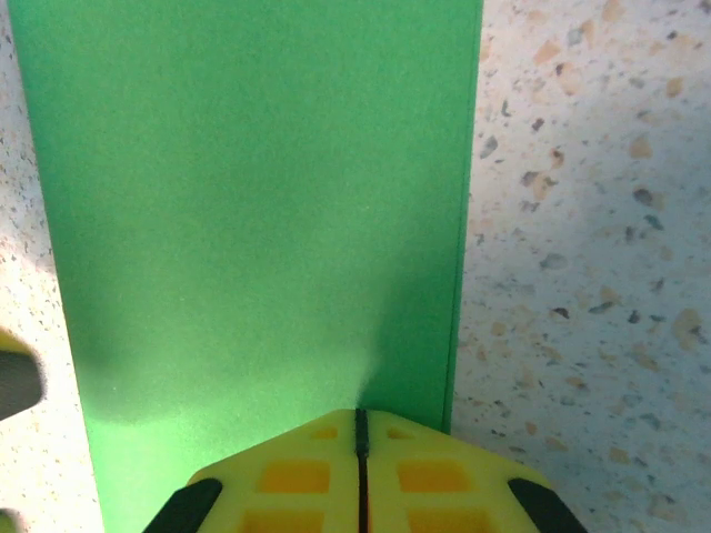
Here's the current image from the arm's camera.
Judging by eye, pixel (650, 412) is 0.065 meters from the camera.
In this image, the depth of pixel (538, 215) is roughly 0.067 meters.
Looking through the camera, pixel (100, 514) is about 0.176 meters away.
